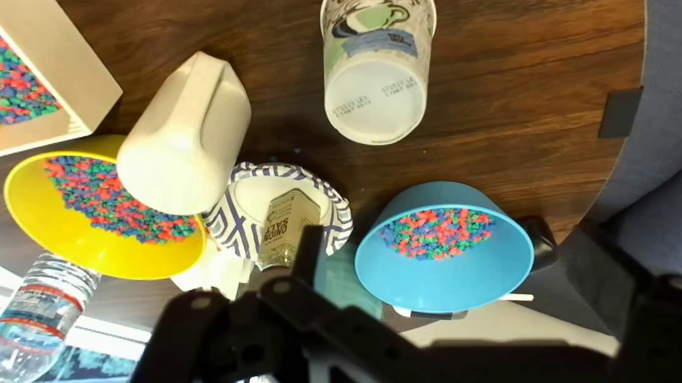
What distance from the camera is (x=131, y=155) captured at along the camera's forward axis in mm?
323

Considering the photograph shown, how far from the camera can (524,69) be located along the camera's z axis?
14.25 inches

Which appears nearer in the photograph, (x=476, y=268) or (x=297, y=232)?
(x=297, y=232)

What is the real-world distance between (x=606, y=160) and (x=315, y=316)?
412 millimetres

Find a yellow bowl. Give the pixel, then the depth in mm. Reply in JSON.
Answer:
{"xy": [107, 254], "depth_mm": 502}

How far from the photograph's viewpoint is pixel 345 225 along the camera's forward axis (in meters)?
0.460

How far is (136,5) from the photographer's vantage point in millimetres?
354

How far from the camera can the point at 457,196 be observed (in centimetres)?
40.4

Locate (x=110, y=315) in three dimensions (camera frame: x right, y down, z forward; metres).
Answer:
(-0.351, 0.190, 0.717)

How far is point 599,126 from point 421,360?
15.32 inches

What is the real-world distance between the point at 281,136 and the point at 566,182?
283 millimetres

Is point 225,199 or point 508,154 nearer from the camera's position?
point 508,154

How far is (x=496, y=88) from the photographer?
0.377 m

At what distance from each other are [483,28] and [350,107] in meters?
0.145

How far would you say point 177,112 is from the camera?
320mm

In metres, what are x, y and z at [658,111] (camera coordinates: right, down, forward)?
(0.797, -0.202, 1.104)

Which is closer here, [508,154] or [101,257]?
[508,154]

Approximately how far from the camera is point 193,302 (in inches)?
4.29
